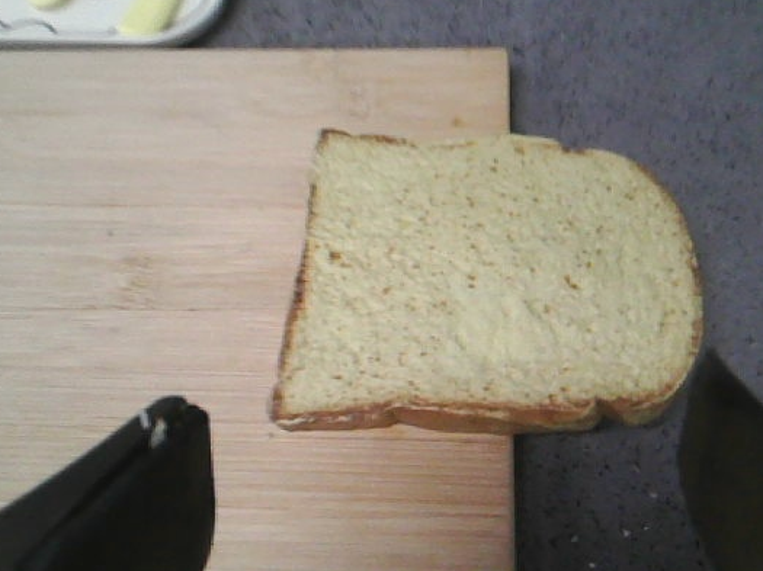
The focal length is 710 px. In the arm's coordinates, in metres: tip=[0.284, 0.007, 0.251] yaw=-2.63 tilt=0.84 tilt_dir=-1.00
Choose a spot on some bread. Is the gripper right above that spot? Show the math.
Bread: at (490, 285)
Where the gripper would land: (472, 532)
Offset right in the picture ≈ 0.011 m
Offset up in the picture ≈ 0.079 m
Picture right, in the arm's axes = (cos(yaw), sin(yaw)) = (cos(-2.63), sin(-2.63)) = (-0.872, -0.490)
Picture up, in the arm's axes = (-sin(yaw), cos(yaw)) = (0.490, -0.872)
Move = offset right · picture right + offset up · picture up = 0.011 · (-0.872, -0.490) + 0.079 · (0.490, -0.872) = (0.029, -0.074) m
Target = tip + move = (0.284, 0.007) + (0.029, -0.074) = (0.313, -0.067) m
Length of the move = √(0.029² + (-0.074)²) = 0.079 m
Lined up (within 0.02 m)? 0.079 ≥ 0.02, so no
